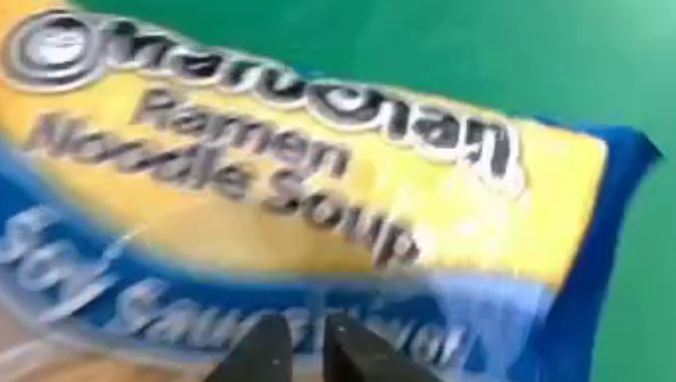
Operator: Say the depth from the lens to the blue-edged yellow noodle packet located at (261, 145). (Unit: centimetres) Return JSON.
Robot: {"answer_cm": 12.4}
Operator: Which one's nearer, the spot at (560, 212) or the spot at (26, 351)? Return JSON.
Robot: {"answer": "spot at (26, 351)"}
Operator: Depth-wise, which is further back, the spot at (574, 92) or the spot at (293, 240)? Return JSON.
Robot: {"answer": "spot at (574, 92)"}
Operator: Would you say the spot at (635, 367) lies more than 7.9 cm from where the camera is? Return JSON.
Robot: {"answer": true}
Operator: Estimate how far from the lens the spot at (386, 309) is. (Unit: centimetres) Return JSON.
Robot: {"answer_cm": 12.4}
